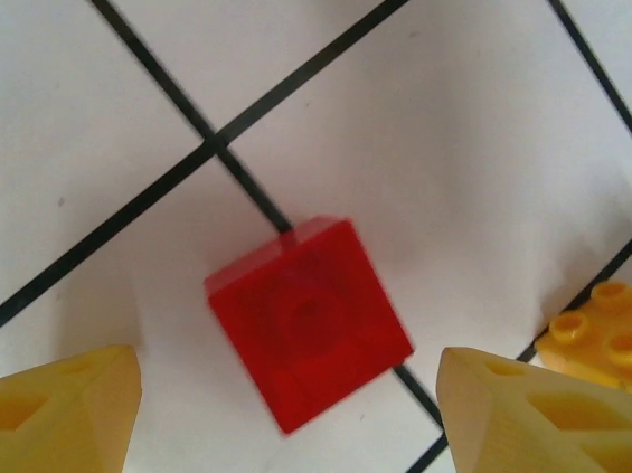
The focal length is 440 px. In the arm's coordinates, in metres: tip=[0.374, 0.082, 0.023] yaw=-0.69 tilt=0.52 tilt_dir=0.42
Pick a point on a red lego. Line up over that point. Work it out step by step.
Red lego: pixel (302, 308)
Going straight down, the gripper lands at: (288, 368)
Offset right in the picture ≈ 0.001 m
Offset up in the picture ≈ 0.014 m
Picture right, in the arm's axes = (cos(yaw), sin(yaw)) = (cos(-0.69), sin(-0.69)) = (0.771, -0.637)
Picture up, in the arm's axes = (-sin(yaw), cos(yaw)) = (0.637, 0.771)
Move = offset right * picture right + offset up * picture up = 0.001 * (0.771, -0.637) + 0.014 * (0.637, 0.771) = (0.010, 0.010) m
Goal = tip + move = (0.374, 0.082) + (0.010, 0.010) = (0.384, 0.092) m
Distance to move = sqrt(0.010^2 + 0.010^2) = 0.014 m
Lined up before the move (within 0.02 m)? 0.014 < 0.02, so yes
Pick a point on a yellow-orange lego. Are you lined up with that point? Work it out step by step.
Yellow-orange lego: pixel (591, 343)
Going straight down, the gripper lands at: (288, 368)
Offset right in the picture ≈ 0.079 m
Offset up in the picture ≈ -0.001 m
Picture right, in the arm's axes = (cos(yaw), sin(yaw)) = (cos(-0.69), sin(-0.69)) = (0.771, -0.637)
Picture up, in the arm's axes = (-sin(yaw), cos(yaw)) = (0.637, 0.771)
Move = offset right * picture right + offset up * picture up = 0.079 * (0.771, -0.637) + (-0.001) * (0.637, 0.771) = (0.060, -0.051) m
Goal = tip + move = (0.374, 0.082) + (0.060, -0.051) = (0.434, 0.031) m
Distance to move = sqrt(0.060^2 + (-0.051)^2) = 0.079 m
Lined up (within 0.02 m)? 0.079 >= 0.02, so no
